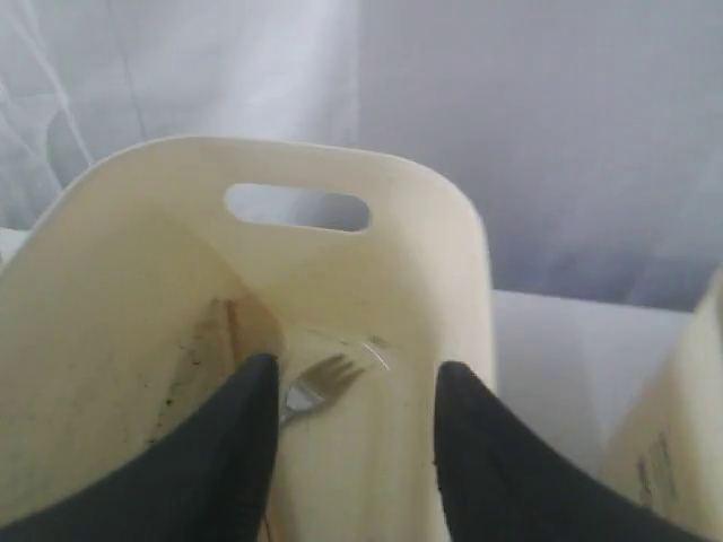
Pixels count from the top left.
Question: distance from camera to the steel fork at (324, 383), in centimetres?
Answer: 35.1 centimetres

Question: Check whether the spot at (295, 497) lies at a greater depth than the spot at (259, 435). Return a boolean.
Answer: true

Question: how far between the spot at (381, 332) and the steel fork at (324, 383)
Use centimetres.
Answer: 4.9 centimetres

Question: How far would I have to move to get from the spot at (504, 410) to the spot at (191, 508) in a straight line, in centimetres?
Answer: 4.8 centimetres

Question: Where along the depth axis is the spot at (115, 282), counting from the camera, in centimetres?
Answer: 27.4 centimetres

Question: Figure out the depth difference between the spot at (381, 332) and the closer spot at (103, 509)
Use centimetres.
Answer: 29.3 centimetres

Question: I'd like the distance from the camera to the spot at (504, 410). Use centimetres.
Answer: 8.7 centimetres

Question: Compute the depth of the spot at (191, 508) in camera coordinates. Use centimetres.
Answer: 8.0 centimetres

